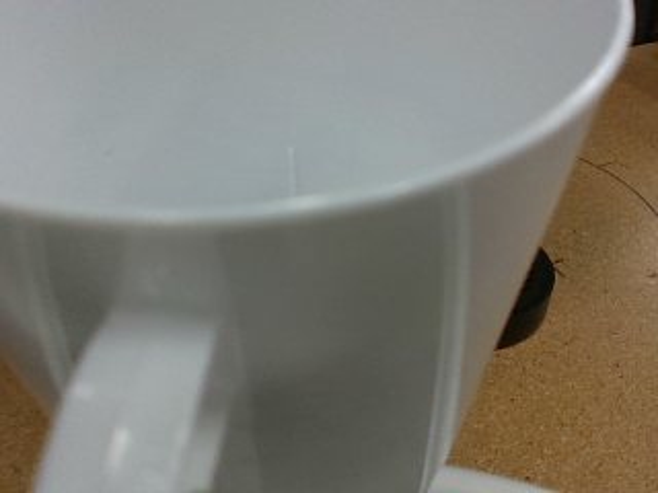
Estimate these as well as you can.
### How far back from the lens is the surface at (578, 245)? [metres]
Estimated at 0.529 m.

### Let me know the depth of the surface at (628, 420). [metres]
The surface at (628, 420) sits about 0.390 m away.

### What is the Euclidean distance between the surface at (585, 325) and the surface at (552, 366)? [metres]
Somewhere around 0.051 m.

### For this image, is the surface at (593, 261) less than 0.9 m away from the camera? (yes/no)
yes

### What distance is the surface at (585, 325) from the camera at? [metres]
Roughly 0.454 m.

### Give the 3D distance separating the surface at (21, 407) and the surface at (578, 245). [metres]
Looks like 0.432 m.

### how far away is the surface at (605, 358) from the camera in this shot
[metres]
Approximately 0.430 m.

### Depth reading at the surface at (552, 366)? [metres]
Approximately 0.423 m.

